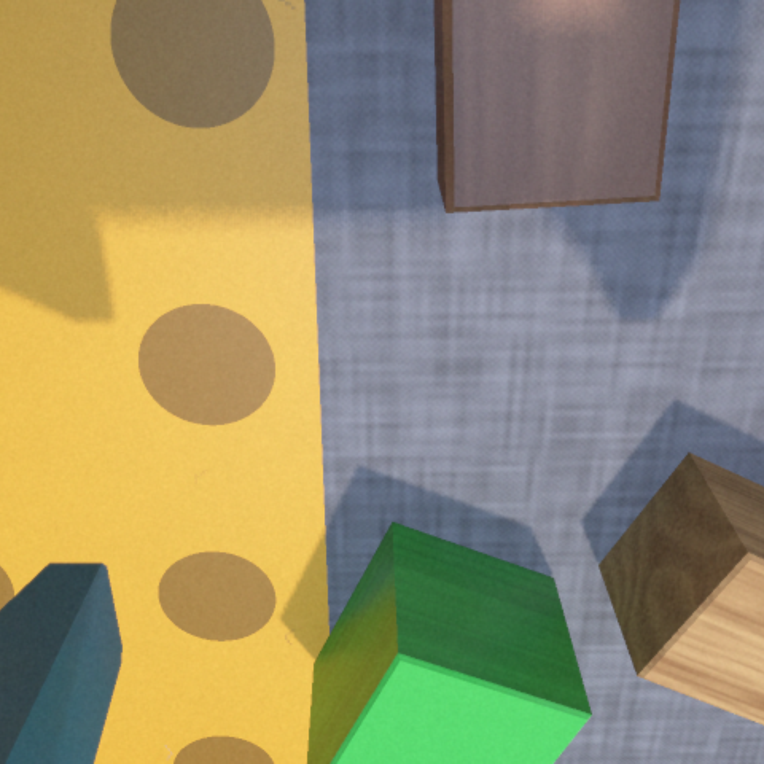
How much farther forward along the gripper's axis is the block at [446, 662] than the fingertips, in cm?
2.2cm.
Is the arm lined up on the block at [551, 101], give or take 2.8cm? Answer yes or no.
No.
Does aligning the hand with the cube at [715, 586] involve moving right? Answer yes or no.
Yes.
How much more forward travel do the fingers need to be level with the cube at [715, 586], in cm?
2.7cm.
